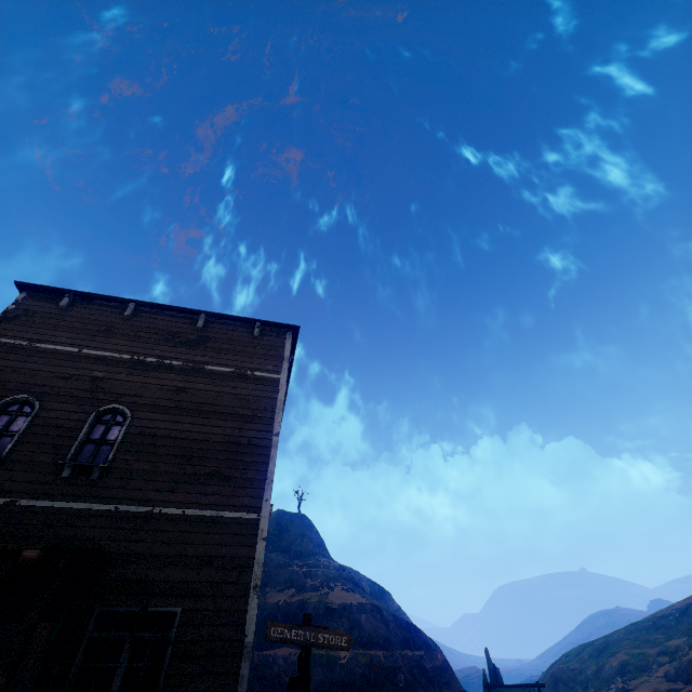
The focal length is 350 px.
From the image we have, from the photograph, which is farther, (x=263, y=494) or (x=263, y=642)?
(x=263, y=642)

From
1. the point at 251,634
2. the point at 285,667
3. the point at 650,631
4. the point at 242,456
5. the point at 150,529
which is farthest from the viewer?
the point at 650,631

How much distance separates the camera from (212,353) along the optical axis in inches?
414

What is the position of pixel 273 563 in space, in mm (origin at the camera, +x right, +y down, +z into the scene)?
(-8134, 24282, 38562)

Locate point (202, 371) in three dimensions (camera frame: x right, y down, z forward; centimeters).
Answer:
(-413, 73, 998)

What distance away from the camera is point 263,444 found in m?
8.85

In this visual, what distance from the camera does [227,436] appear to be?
28.9 feet

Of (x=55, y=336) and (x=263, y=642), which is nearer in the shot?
(x=55, y=336)

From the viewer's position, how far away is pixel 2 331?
9375 millimetres

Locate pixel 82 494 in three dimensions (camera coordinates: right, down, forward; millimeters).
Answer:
(-5466, 3087, 7184)

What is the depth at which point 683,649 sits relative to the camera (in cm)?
3122

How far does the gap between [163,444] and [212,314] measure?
4.58m

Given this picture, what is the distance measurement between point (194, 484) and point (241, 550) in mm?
1812

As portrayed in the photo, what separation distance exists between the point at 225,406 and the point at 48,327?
18.4 ft

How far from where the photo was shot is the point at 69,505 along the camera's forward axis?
23.0 feet

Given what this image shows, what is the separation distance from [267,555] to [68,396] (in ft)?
132

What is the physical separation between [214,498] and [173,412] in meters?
2.56

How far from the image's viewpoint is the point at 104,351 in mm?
9656

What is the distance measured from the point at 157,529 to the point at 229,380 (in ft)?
13.3

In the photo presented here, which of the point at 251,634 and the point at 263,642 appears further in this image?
the point at 263,642

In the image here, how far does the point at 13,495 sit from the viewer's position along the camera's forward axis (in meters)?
6.91

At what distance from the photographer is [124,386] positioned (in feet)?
29.9

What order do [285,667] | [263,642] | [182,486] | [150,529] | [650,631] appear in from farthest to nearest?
[650,631]
[263,642]
[285,667]
[182,486]
[150,529]
